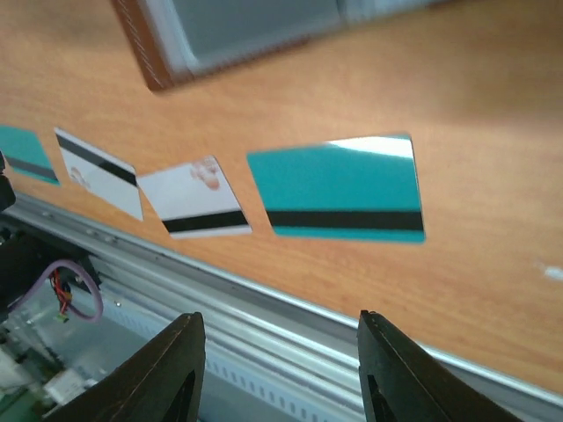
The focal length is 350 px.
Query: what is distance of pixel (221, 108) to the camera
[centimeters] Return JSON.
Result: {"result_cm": 17.6}
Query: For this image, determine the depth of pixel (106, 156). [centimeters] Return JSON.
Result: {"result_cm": 25.2}
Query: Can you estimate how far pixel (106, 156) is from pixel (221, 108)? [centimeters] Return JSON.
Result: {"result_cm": 12.3}
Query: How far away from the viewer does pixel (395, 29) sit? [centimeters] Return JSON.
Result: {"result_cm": 11.9}
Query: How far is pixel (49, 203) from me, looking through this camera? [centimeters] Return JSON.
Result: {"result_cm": 35.9}
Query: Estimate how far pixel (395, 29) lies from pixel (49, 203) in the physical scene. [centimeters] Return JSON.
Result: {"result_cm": 37.4}
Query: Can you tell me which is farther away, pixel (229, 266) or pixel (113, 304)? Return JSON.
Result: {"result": "pixel (113, 304)"}
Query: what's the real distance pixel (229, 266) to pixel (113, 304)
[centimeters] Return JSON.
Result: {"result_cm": 22.8}
